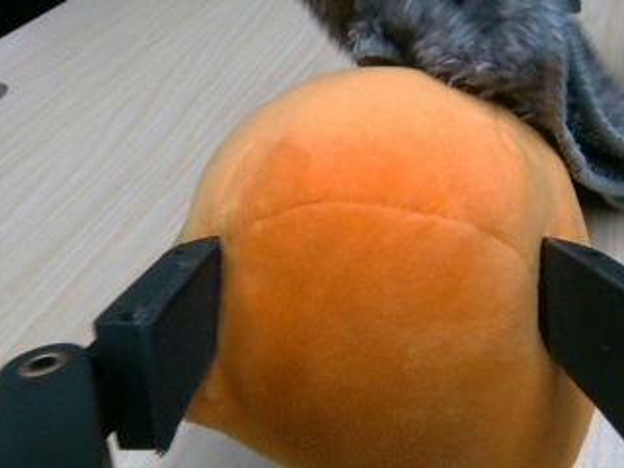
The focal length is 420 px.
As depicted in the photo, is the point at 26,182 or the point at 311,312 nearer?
the point at 311,312

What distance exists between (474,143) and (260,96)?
242 millimetres

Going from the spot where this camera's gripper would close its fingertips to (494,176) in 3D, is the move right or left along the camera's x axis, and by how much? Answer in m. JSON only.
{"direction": "right", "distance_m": 0.019}

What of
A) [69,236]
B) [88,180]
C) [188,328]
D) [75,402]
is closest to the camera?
[75,402]

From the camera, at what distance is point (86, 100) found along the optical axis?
0.34m

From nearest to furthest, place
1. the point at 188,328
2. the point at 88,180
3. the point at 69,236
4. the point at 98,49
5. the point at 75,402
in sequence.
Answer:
the point at 75,402 < the point at 188,328 < the point at 69,236 < the point at 88,180 < the point at 98,49

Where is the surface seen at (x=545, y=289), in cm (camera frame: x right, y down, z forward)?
(4.9, 1.2, 8.5)

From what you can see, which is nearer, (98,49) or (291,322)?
(291,322)

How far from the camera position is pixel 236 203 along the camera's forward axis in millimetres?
92

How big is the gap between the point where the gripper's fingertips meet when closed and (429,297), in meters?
0.03

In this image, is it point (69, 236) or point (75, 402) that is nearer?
point (75, 402)

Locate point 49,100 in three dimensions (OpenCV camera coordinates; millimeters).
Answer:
(-207, -106, 349)

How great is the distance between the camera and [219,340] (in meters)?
0.09

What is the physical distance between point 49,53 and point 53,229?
0.25 metres

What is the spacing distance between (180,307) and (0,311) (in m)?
0.19

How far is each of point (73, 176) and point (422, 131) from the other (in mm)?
258

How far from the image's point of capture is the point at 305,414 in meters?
0.09

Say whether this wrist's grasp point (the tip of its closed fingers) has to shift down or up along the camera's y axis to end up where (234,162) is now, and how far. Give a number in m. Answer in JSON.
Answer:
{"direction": "up", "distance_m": 0.023}

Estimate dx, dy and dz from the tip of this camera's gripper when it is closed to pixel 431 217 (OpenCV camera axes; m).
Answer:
(0.005, -0.011, -0.033)

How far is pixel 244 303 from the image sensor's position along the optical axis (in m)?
0.09

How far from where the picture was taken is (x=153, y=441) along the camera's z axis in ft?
0.21

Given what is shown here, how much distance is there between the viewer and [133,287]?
0.07m

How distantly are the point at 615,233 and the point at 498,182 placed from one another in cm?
14.2

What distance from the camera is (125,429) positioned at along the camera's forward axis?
6.5 cm

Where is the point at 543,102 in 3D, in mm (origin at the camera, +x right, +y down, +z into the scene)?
(65, -37, 114)

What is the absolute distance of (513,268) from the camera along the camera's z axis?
0.08 m
